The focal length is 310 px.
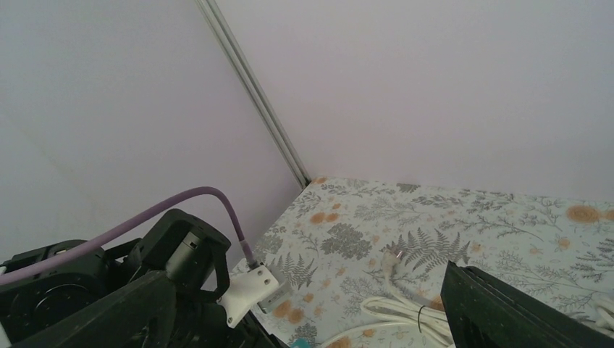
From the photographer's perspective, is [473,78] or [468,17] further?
[473,78]

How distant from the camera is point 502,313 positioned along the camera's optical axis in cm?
7.2

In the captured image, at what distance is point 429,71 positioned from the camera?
0.514 meters

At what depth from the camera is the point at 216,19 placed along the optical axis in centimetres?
71.7

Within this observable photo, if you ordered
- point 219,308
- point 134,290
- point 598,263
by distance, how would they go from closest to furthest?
point 134,290
point 219,308
point 598,263

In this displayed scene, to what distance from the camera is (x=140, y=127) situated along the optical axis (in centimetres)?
63.3

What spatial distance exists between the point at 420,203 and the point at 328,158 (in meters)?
0.282

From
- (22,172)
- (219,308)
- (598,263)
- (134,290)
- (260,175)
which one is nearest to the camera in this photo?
(134,290)

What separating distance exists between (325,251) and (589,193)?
461 mm

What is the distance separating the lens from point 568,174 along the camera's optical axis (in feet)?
1.595

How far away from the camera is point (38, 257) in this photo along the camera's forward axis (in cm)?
25.7

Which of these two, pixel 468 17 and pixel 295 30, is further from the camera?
pixel 295 30

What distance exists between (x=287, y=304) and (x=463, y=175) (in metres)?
0.425

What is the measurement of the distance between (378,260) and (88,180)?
562mm

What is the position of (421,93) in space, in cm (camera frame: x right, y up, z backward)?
(20.1, 14.7, -55.0)

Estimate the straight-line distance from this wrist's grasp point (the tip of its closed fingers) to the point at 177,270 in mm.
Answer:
230

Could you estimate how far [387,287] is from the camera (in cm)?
52.6

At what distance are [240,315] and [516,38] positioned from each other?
1.611 ft

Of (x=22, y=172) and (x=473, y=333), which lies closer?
(x=473, y=333)

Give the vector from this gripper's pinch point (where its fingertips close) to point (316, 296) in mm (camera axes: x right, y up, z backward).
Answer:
(12, -188, -479)

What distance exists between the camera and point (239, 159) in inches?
31.59

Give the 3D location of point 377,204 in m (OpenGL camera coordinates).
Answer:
(0.157, -0.063, -0.704)

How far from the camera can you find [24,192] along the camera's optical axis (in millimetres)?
515

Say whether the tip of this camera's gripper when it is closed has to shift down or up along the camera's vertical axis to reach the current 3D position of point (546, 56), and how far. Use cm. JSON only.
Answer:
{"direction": "up", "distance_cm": 19.2}

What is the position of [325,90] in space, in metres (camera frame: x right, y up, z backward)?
(0.038, 0.190, -0.683)

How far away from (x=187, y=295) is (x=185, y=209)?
0.446 m

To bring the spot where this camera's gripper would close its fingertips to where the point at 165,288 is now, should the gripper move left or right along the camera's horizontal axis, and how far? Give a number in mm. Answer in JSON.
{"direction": "left", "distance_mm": 45}
